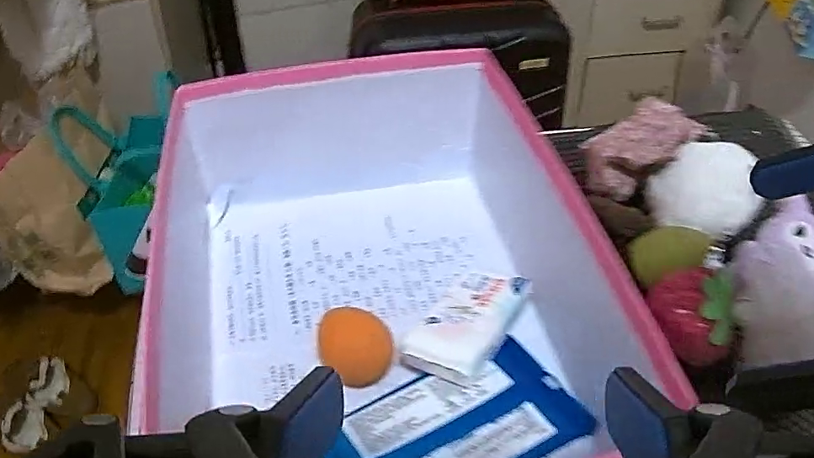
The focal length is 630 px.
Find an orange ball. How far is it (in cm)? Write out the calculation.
Pixel: (354, 338)
Edge pixels: (324, 315), (385, 373)
Size in pixels = √((385 − 324)² + (373 − 315)²) = 84 px
Actual size ≈ 4.5 cm
Depth = focal length × actual size ÷ size in pixels = 630 × 4.5 ÷ 84 = 33.8 cm
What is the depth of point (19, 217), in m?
0.847
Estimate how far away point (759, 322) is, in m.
0.327
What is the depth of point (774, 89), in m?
1.189
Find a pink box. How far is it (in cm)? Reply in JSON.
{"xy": [359, 182], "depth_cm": 44.4}
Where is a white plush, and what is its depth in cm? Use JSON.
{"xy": [704, 189], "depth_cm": 39.4}
